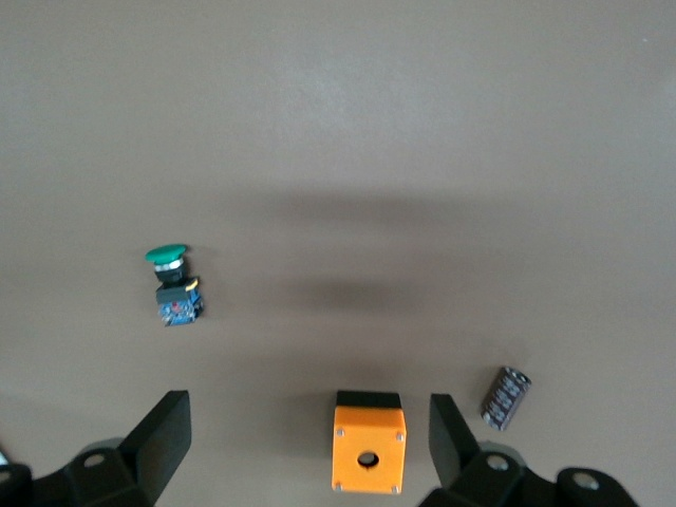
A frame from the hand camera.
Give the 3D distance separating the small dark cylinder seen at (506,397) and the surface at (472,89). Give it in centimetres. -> Around 31.6cm.
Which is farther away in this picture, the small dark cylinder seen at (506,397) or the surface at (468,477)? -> The small dark cylinder seen at (506,397).
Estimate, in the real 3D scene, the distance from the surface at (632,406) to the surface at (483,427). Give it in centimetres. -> Around 16.6cm.
